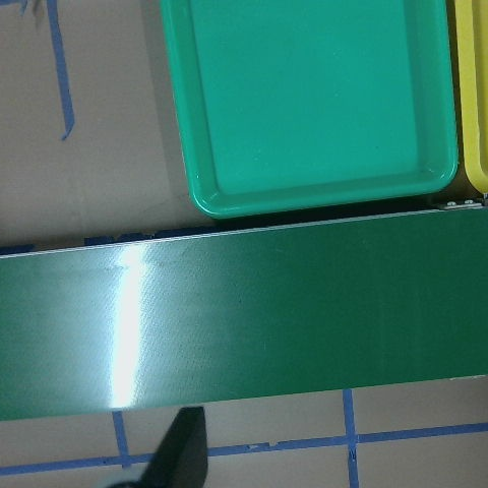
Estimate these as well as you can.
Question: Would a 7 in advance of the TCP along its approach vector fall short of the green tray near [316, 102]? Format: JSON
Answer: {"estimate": true}

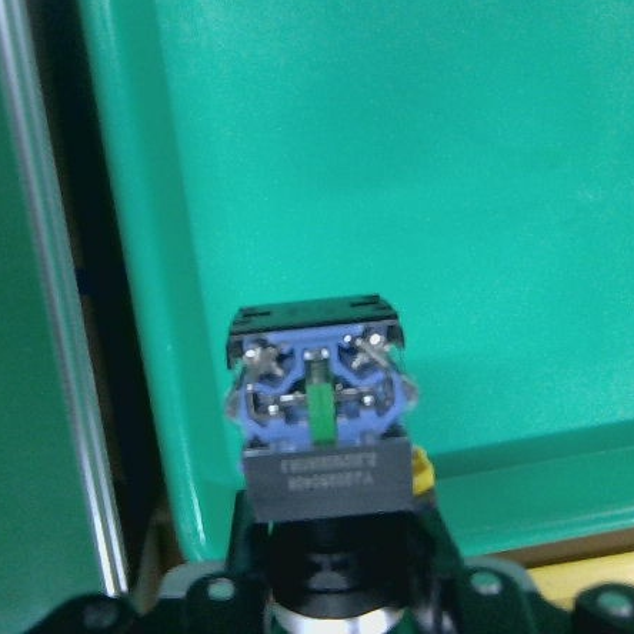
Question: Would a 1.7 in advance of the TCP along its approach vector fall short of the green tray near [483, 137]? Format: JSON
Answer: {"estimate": true}

